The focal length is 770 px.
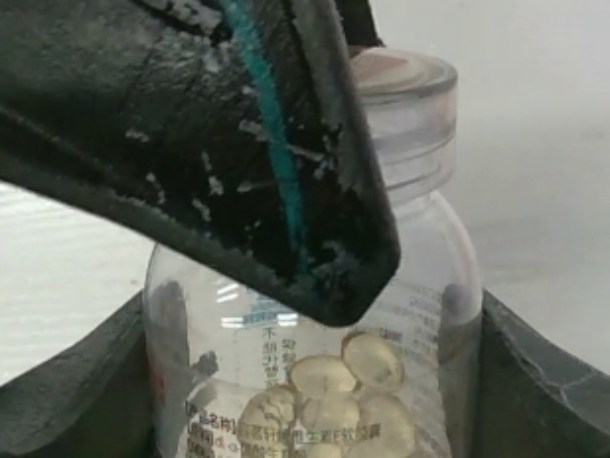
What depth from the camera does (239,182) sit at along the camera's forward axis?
0.253 ft

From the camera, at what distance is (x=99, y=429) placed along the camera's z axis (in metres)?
0.091

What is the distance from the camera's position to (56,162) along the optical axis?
0.077 metres

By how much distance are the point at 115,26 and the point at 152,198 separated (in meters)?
0.017

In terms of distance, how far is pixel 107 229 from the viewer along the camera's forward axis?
0.346 meters

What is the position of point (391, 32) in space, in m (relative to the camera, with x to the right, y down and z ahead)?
(0.040, -0.091, 0.352)

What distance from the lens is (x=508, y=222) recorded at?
33.3cm

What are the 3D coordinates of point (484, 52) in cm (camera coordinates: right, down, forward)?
(8.2, -8.1, 34.7)

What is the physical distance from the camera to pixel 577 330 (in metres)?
0.324

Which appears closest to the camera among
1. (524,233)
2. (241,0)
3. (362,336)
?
(241,0)

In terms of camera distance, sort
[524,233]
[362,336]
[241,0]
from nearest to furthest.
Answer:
1. [241,0]
2. [362,336]
3. [524,233]

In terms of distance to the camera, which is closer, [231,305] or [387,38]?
[231,305]

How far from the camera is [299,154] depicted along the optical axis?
76mm

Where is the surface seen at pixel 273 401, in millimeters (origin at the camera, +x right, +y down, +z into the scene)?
(-4, 22, 100)

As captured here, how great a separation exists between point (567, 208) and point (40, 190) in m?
0.290

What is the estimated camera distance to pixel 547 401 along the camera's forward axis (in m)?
0.088

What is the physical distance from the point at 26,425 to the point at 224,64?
0.139 ft

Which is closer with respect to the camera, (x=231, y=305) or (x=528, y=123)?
(x=231, y=305)

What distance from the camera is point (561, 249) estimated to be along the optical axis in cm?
33.0

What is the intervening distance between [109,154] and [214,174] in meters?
0.010

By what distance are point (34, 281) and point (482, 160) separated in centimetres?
20.6

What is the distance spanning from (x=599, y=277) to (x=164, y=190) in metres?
0.287

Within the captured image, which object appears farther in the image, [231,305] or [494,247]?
[494,247]
